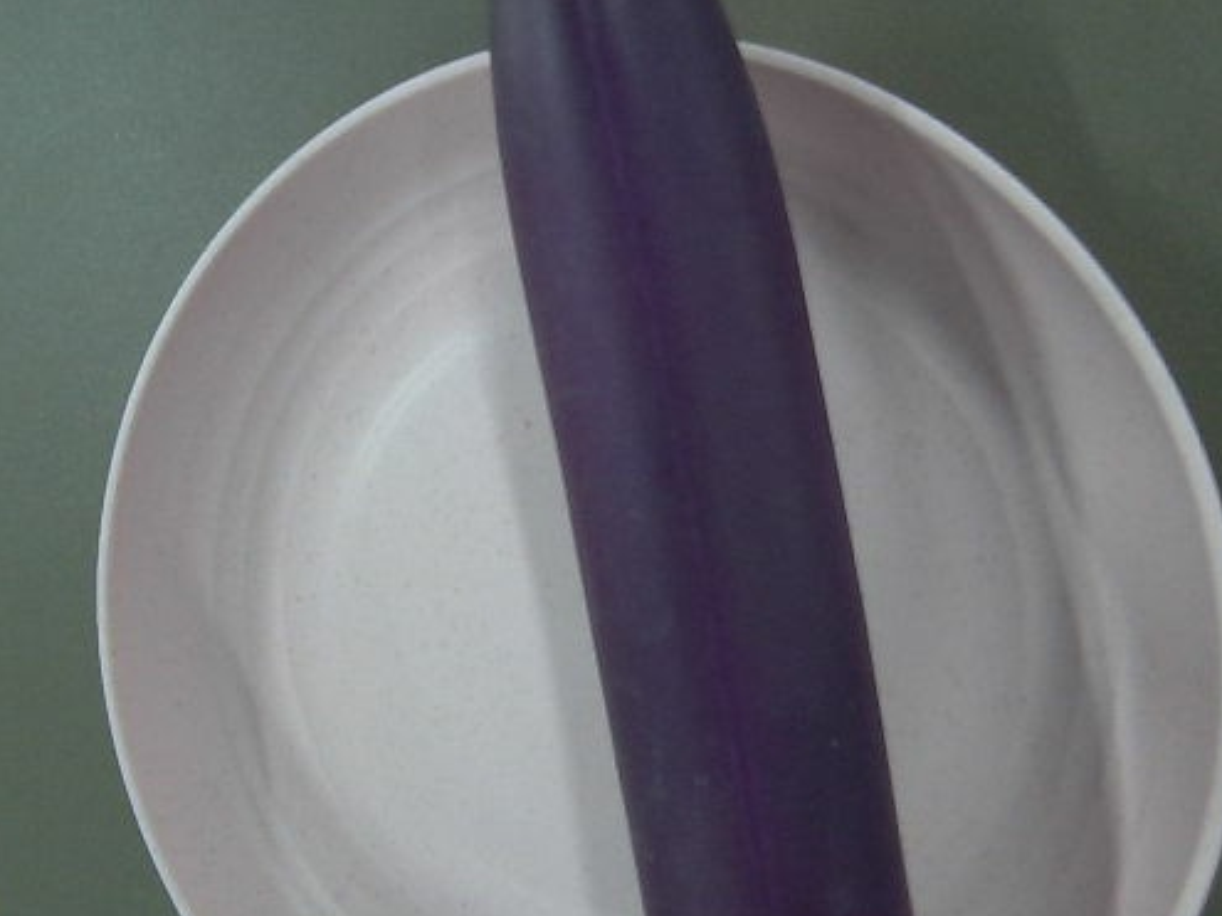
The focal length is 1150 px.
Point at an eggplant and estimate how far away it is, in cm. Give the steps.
Pixel: (650, 230)
Endpoints: (563, 472), (828, 422)
Size in pixels = √((828 - 563)² + (472 - 422)²) = 270 px
Physical size ≈ 3.8 cm
Depth = focal length × physical size / size in pixels = 1150 × 3.8 / 270 = 16.2 cm
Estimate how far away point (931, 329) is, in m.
0.191
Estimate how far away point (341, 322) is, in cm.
23.3
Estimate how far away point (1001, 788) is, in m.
0.189
